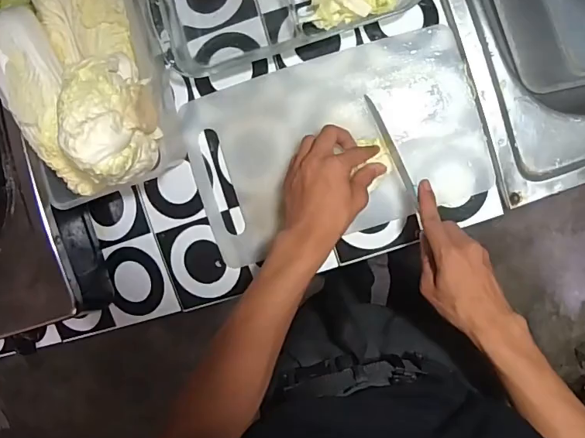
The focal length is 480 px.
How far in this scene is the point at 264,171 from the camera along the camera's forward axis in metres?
0.53

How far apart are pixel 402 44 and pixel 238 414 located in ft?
1.36

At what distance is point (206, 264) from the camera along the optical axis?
558 mm

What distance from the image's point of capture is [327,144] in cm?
46.4

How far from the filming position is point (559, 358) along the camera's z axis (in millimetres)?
1337

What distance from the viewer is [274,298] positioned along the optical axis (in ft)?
1.35

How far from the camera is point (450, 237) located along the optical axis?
0.44 m

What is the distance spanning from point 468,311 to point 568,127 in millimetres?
263

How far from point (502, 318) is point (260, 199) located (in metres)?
0.29

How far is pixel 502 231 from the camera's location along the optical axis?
1320 millimetres

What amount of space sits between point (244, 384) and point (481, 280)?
0.23 meters

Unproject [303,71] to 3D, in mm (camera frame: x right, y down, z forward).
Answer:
(9, -162, 508)

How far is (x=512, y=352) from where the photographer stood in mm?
382

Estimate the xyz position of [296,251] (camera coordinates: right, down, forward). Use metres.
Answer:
(0.003, 0.029, 0.439)

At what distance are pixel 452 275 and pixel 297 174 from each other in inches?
6.97

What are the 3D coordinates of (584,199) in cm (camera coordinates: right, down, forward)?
(88.7, -5.2, 126.7)

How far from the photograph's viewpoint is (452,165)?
1.665 feet
